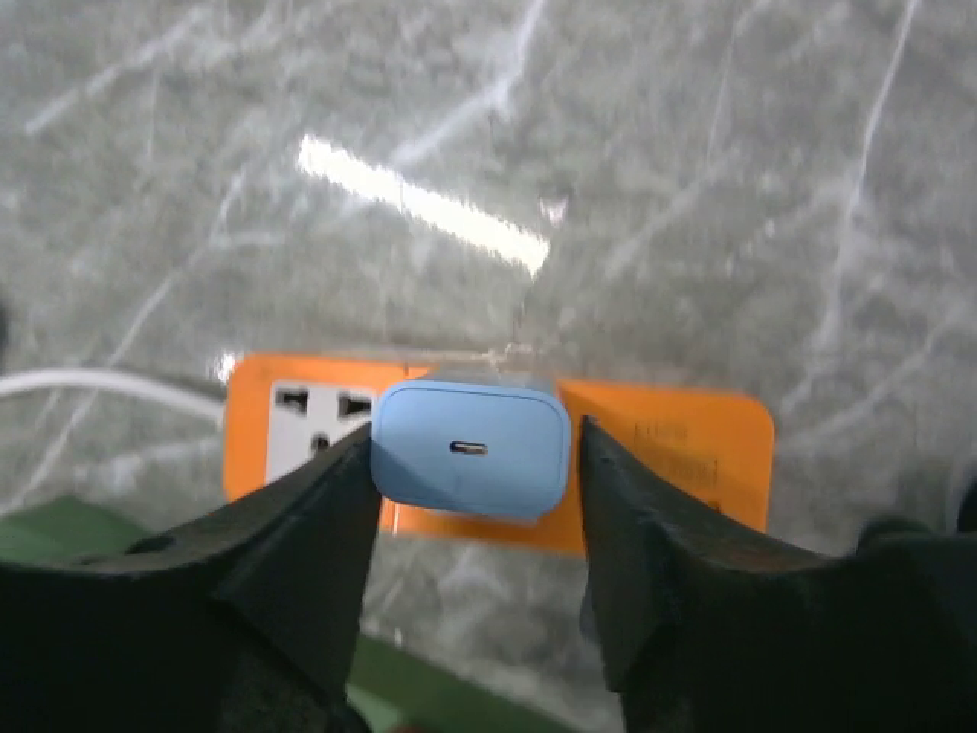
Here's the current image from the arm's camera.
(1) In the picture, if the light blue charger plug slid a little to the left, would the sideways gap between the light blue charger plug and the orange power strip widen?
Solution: yes
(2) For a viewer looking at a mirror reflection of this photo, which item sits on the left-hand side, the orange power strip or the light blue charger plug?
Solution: the orange power strip
